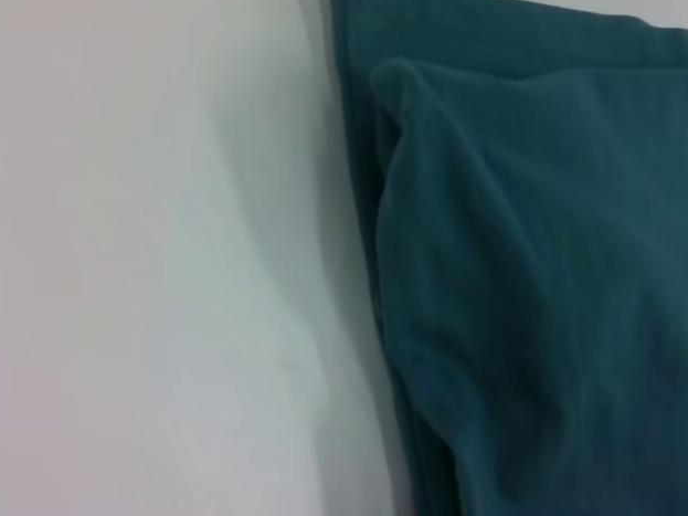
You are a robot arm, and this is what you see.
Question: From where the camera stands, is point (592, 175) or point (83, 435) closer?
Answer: The closer one is point (83, 435).

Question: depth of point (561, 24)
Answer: About 30.4 cm.

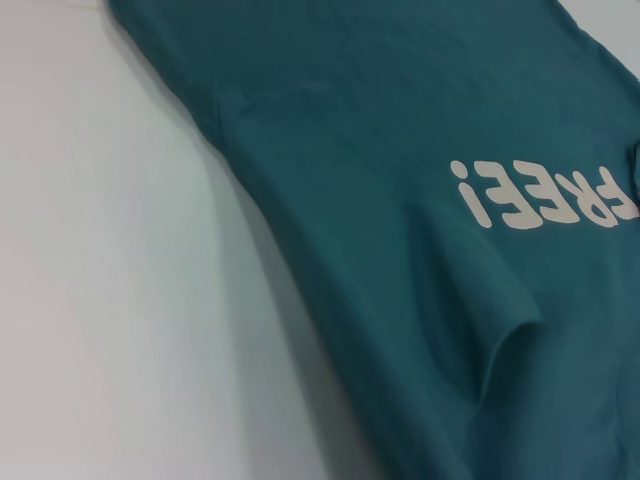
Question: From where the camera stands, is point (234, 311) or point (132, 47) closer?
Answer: The closer one is point (234, 311).

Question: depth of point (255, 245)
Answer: About 27.6 cm.

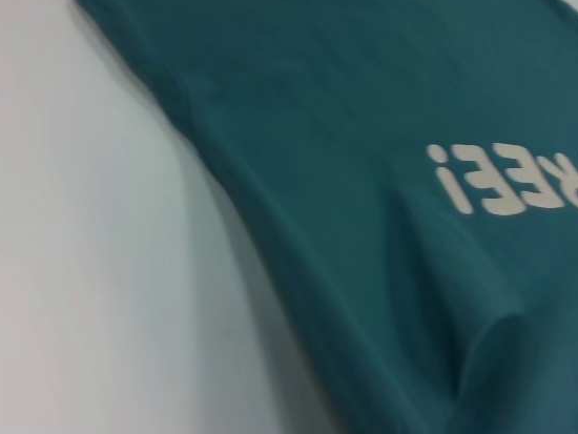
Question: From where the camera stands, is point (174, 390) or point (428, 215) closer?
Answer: The closer one is point (174, 390).

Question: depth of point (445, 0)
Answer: About 56.5 cm.

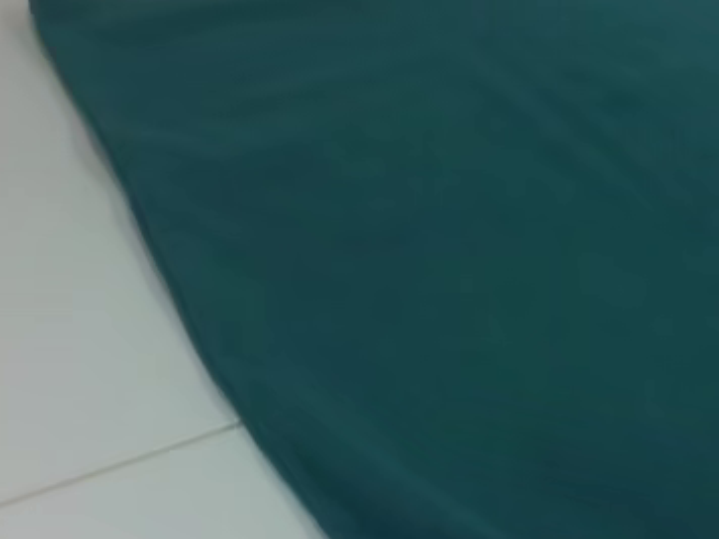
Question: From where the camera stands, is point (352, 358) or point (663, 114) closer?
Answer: The closer one is point (352, 358).

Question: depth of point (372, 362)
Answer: About 36.2 cm.

